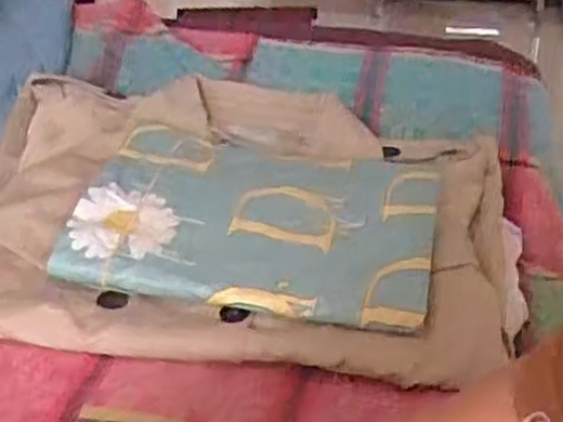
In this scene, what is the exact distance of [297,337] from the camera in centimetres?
59.1

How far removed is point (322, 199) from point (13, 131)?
0.993ft

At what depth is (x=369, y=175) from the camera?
28.78 inches

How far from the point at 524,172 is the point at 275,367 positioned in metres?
0.38

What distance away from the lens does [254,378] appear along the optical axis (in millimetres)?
578

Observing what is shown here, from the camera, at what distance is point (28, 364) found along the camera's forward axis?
597 millimetres

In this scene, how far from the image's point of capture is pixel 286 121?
0.83 m

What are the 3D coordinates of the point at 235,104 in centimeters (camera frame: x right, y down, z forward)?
(-4.7, -11.0, 84.8)

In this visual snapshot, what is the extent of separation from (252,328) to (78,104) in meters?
0.32

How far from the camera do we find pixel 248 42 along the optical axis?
0.94 m

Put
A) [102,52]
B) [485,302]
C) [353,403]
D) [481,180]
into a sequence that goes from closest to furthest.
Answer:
[353,403] < [485,302] < [481,180] < [102,52]

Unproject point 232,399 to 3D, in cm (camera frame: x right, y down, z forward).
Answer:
(-3.5, 13.5, 57.1)

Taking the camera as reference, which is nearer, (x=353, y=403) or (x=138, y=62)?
(x=353, y=403)

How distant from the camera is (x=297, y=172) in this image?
0.74 m

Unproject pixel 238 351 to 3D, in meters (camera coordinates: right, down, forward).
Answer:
(-0.031, 0.103, 0.589)

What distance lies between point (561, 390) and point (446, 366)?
0.35m

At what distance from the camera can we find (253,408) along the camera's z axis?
0.56 metres

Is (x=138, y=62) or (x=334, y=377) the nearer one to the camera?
(x=334, y=377)

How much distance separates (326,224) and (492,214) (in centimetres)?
17.8

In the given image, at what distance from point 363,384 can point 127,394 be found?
17.0cm

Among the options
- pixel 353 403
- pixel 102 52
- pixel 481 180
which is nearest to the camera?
pixel 353 403

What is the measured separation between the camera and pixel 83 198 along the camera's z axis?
0.67m
